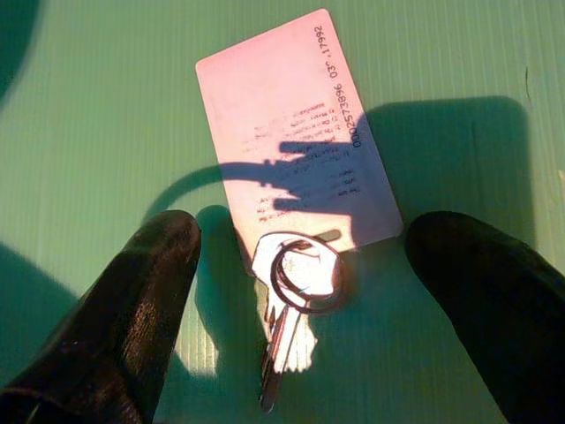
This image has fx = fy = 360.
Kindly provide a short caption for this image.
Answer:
Keys and a printed card in sunlight
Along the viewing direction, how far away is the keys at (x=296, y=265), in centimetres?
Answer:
10.7
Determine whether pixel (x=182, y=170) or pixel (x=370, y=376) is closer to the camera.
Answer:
pixel (x=370, y=376)
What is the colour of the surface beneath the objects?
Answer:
Green
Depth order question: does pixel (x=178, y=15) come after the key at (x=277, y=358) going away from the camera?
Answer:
Yes.
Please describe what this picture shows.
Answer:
A pale card with printed text and a small bunch of keys on a ring lie on a green surface between two dark gripper fingers, with shadows cast across them.
